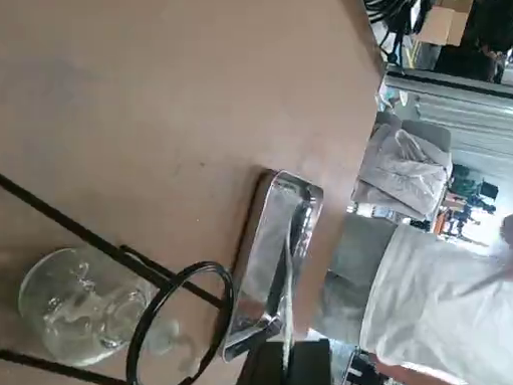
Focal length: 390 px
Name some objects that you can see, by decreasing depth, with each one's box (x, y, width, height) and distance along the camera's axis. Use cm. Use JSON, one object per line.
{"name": "metal tray", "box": [221, 170, 102, 191], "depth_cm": 55.8}
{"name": "clear glass flask", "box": [18, 246, 160, 120], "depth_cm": 24.4}

